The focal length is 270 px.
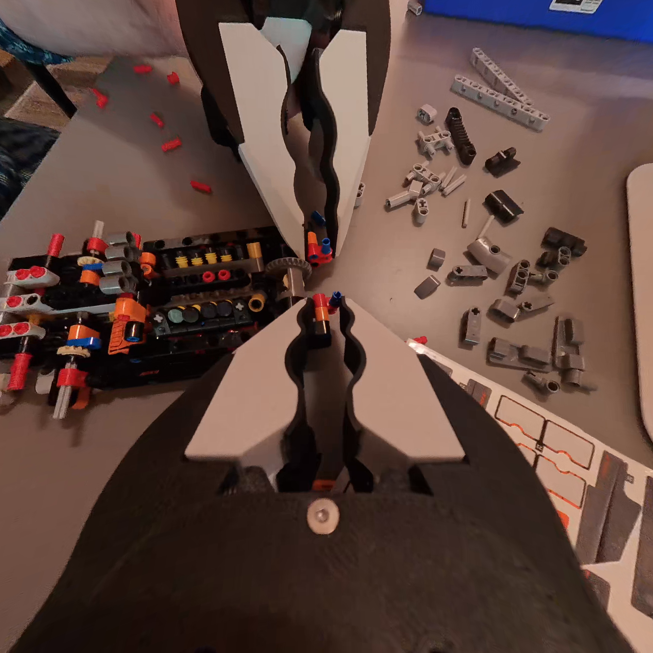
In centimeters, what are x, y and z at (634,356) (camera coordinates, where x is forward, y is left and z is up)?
(16.1, -18.1, -1.8)

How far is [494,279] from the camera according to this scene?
7.10 inches

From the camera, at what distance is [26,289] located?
14.6 centimetres

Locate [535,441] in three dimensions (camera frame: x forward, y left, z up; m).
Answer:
(0.142, -0.108, -0.059)

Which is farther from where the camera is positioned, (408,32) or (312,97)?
(408,32)

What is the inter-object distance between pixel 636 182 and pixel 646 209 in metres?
0.03

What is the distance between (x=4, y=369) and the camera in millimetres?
161

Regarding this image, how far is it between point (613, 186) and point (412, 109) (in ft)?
0.55

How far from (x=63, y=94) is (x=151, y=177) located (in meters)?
0.72

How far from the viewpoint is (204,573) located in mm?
43

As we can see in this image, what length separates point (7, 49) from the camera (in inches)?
8.91

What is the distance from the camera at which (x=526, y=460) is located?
0.06 meters

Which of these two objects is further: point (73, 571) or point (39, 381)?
point (39, 381)

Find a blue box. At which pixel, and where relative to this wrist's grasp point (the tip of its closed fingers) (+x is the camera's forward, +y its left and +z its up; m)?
(530, 14), offset (0.116, -0.199, 0.291)

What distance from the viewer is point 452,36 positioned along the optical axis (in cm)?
27.5

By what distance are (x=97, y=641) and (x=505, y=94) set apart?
37.0cm

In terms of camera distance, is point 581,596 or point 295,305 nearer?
point 581,596

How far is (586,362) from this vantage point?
16.0cm
